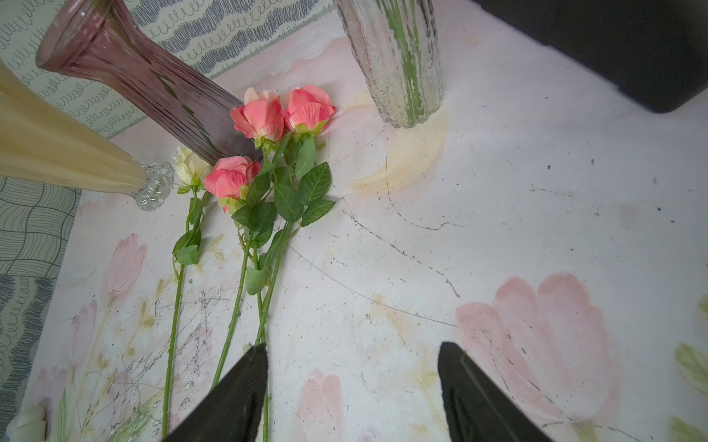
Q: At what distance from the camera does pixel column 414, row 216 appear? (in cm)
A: I'd estimate 26.9 centimeters.
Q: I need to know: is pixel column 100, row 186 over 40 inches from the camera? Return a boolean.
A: false
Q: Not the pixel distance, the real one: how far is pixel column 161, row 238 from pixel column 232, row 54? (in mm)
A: approx 369 millimeters
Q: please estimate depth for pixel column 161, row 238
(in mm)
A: 433 millimeters from the camera.
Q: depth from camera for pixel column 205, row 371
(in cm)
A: It's about 32.2 centimeters away.
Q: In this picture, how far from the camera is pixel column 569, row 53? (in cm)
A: 24.3 centimeters.
